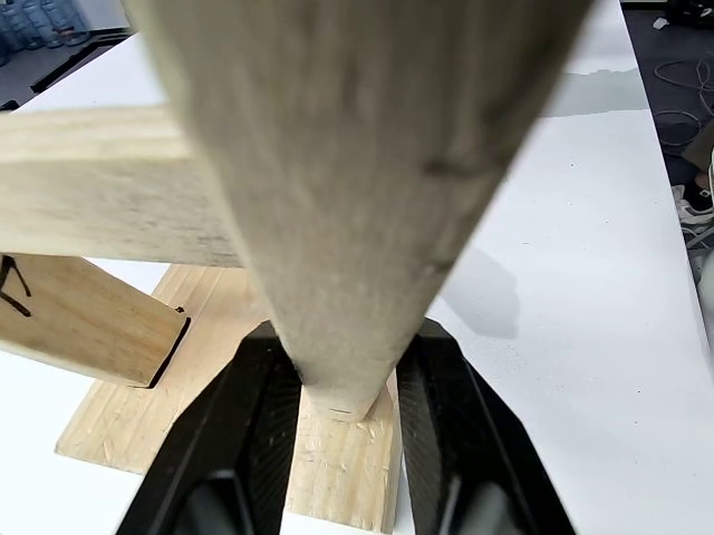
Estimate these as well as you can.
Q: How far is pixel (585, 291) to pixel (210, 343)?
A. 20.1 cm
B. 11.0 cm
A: A
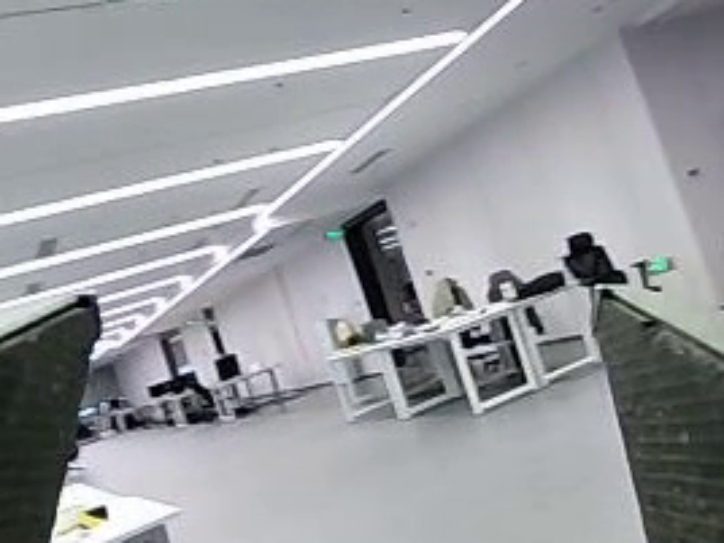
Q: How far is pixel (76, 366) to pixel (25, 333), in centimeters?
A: 1.4 cm
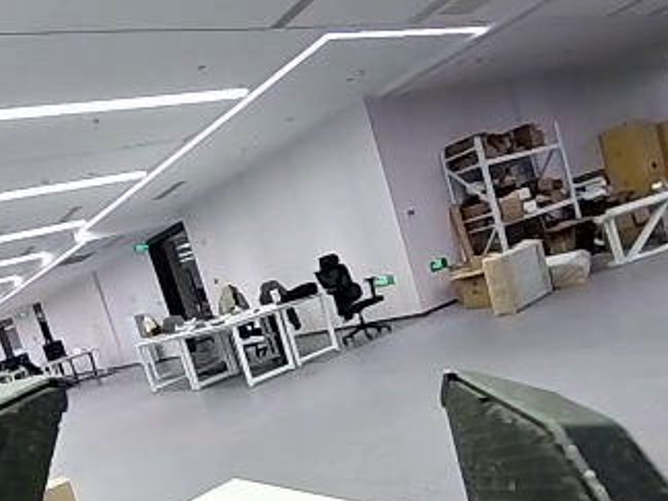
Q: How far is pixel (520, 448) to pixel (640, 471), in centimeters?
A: 1.4 cm
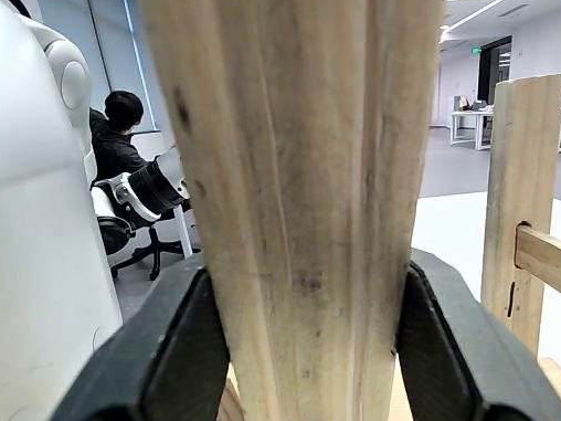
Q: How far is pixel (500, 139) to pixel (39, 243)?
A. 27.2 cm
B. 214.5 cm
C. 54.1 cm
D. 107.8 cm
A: A
